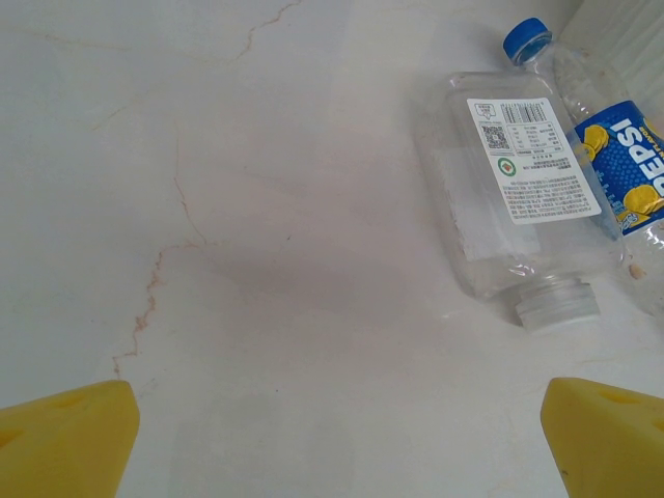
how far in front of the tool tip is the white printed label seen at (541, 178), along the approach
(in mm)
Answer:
Close to 164 mm.
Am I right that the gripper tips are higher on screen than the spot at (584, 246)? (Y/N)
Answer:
N.
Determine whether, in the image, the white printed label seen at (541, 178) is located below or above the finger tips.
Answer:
The white printed label seen at (541, 178) appears above the finger tips in the image.
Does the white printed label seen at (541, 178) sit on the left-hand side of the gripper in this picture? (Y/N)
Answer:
N.
